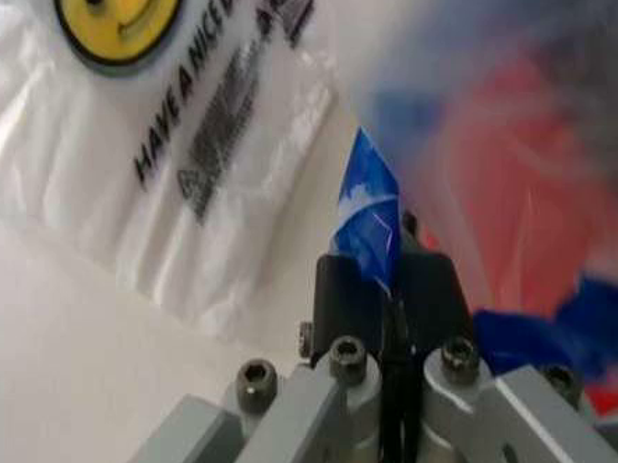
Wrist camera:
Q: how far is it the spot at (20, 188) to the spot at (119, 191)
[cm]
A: 6.4
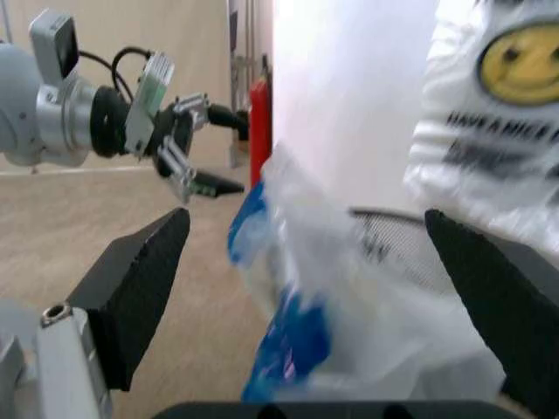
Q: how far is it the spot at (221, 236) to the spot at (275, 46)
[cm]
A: 55.0
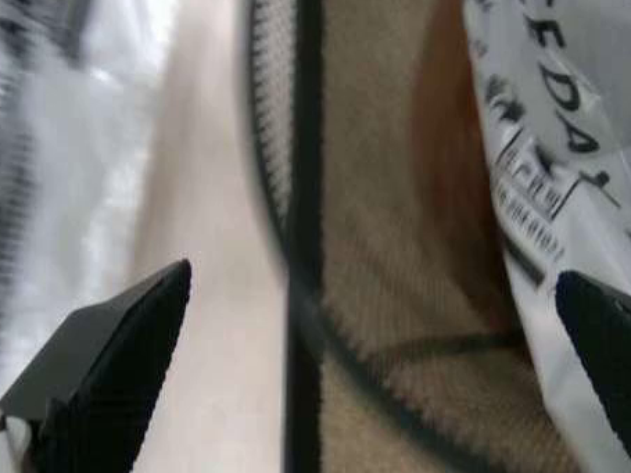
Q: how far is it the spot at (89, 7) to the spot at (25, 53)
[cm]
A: 4.4
